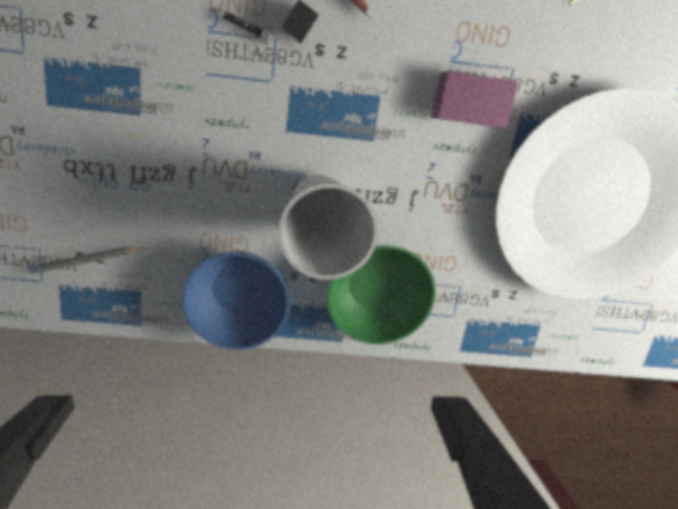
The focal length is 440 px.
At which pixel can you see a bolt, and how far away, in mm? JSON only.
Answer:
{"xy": [249, 26], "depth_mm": 376}

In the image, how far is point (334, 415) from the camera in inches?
36.00

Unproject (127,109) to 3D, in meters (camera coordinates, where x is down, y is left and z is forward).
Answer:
(-0.136, 0.200, 0.392)

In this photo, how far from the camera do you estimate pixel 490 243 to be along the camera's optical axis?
0.483 metres

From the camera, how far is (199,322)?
17.52 inches

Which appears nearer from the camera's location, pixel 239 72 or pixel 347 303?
pixel 239 72

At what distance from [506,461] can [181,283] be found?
419 millimetres

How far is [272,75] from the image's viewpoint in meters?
0.399

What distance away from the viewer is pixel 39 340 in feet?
3.225

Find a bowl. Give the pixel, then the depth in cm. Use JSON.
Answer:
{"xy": [236, 300], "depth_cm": 46.6}

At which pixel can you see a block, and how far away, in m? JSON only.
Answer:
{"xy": [299, 21], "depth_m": 0.367}

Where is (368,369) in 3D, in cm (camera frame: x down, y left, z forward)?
(28.2, -6.5, 109.4)

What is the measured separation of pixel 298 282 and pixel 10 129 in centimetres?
31.6

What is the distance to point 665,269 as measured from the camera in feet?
1.703

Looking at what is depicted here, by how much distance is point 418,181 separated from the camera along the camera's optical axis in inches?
17.75

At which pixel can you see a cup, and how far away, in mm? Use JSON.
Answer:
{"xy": [327, 228], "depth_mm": 439}

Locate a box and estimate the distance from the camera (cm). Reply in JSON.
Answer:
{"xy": [473, 100], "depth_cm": 40.8}

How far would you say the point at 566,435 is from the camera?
169.2 centimetres

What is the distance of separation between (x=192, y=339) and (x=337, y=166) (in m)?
0.248

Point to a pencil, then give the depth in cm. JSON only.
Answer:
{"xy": [82, 259], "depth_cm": 42.6}

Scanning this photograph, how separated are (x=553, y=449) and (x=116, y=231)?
70.34 inches
